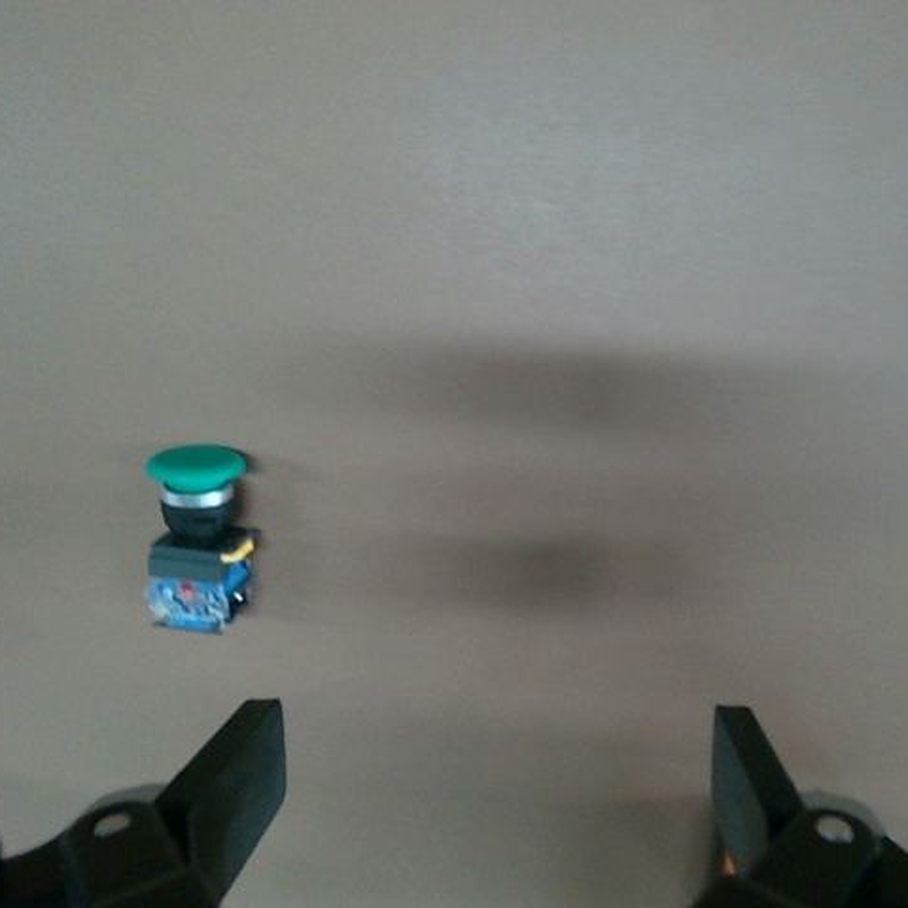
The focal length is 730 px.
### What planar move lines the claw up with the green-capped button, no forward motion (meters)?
You'd go 0.138 m to the left and 0.039 m up.

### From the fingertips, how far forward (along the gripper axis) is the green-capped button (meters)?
Roughly 0.146 m.

